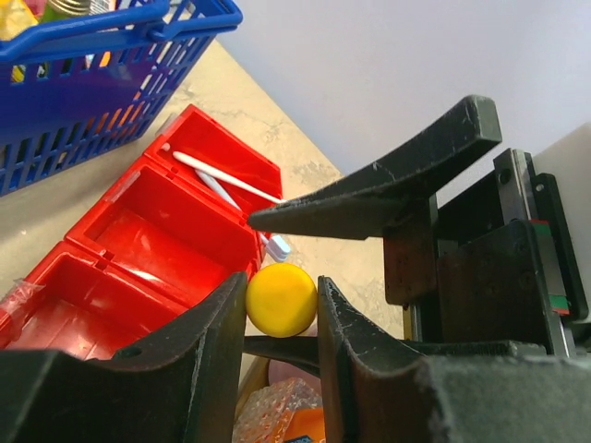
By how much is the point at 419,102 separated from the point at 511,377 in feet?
2.249

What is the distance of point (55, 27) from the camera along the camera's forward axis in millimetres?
197

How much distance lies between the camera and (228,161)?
0.482 meters

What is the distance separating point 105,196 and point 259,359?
22.7cm

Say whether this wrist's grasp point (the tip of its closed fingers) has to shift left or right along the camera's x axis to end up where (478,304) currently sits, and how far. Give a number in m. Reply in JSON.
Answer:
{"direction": "right", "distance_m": 0.070}

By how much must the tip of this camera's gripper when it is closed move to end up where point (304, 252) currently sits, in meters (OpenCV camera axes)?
(0.012, 0.018, 0.400)

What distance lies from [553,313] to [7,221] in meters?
0.410

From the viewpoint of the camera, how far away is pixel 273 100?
763 millimetres

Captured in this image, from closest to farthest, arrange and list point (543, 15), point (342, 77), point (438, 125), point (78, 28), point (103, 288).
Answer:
point (438, 125) → point (78, 28) → point (103, 288) → point (543, 15) → point (342, 77)

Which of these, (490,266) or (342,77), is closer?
(490,266)

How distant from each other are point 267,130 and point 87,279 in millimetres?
441

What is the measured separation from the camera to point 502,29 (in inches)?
21.60

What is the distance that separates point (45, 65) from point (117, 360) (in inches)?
9.94

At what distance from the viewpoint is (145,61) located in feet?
1.016

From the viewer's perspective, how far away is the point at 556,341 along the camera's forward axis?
9.9 cm

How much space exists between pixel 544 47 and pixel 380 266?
426 millimetres

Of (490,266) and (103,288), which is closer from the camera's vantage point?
(490,266)

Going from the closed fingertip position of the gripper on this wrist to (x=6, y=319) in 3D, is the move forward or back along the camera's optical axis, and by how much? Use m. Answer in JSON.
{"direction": "forward", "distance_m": 0.080}

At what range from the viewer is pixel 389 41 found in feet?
2.040

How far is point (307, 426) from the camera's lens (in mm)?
269

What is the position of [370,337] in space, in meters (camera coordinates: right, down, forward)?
(0.016, 0.026, 0.084)

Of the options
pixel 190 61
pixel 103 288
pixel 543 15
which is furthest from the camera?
pixel 543 15

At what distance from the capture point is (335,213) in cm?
17.3

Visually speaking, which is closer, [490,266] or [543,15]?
[490,266]

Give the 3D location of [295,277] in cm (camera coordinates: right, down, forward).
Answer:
(-0.2, 2.0, 13.9)

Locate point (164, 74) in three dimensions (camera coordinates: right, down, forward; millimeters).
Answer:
(-137, -150, 357)

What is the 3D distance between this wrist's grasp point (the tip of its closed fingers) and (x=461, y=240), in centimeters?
7.8
